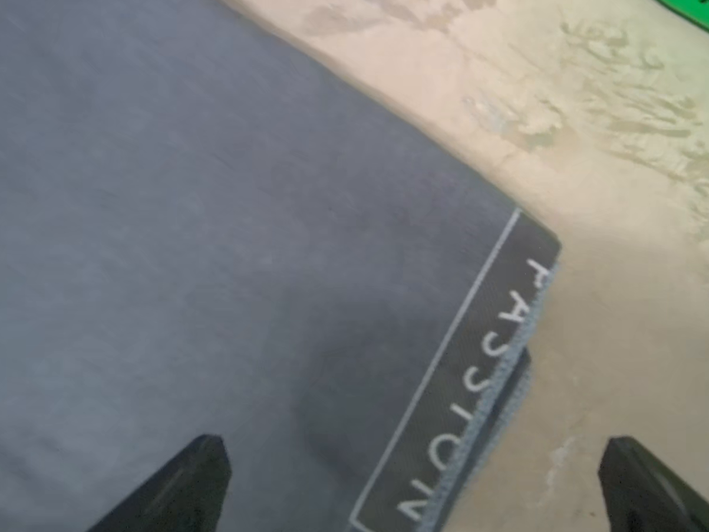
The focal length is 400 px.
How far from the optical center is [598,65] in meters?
0.17

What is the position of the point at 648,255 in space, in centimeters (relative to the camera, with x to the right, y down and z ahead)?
(13.0, -0.4, 15.8)

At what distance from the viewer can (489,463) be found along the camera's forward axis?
147 mm

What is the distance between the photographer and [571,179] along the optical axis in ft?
0.53

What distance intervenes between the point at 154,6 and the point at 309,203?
0.10m

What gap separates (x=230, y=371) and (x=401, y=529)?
79 mm

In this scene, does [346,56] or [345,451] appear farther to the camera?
[346,56]

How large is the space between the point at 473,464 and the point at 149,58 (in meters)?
0.19

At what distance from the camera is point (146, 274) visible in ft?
0.50

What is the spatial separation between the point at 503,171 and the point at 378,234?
0.06 metres

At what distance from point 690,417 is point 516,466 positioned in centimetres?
7.8

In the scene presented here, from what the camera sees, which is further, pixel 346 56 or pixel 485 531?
pixel 346 56

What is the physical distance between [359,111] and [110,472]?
0.480ft

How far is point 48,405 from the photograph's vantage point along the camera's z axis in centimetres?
14.7

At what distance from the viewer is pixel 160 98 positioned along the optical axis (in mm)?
162

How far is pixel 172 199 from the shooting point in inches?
6.14

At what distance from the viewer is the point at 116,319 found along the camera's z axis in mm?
151

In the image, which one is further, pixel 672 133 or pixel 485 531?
pixel 672 133

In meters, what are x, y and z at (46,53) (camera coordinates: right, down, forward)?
(-0.113, -0.075, 0.163)

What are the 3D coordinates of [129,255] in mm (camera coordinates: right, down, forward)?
(-77, -4, 153)

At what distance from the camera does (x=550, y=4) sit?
17.3cm
